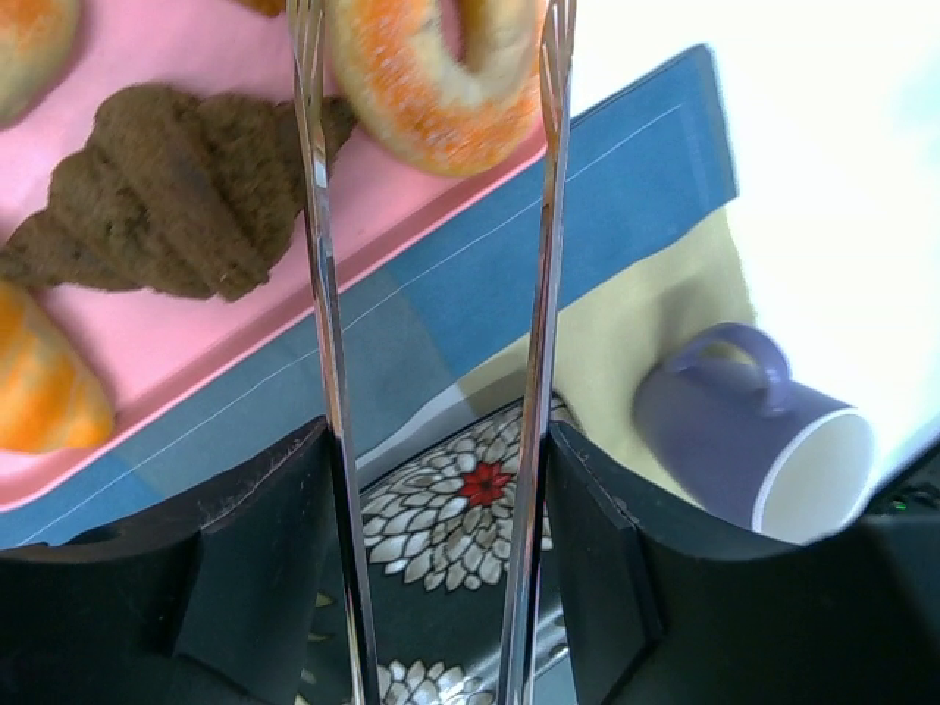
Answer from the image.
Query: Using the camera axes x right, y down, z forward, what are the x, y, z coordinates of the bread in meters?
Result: (-0.008, -0.096, 0.202)
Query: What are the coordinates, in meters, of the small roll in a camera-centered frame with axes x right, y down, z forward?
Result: (-0.125, -0.091, 0.163)
